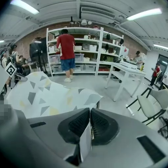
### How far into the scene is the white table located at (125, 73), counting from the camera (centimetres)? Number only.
64.9

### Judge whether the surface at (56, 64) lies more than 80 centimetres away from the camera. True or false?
true

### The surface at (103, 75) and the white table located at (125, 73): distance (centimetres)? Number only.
148.6

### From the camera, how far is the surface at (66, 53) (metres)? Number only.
1.182

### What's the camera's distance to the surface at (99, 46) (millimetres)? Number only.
1488

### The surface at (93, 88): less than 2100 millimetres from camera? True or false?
true

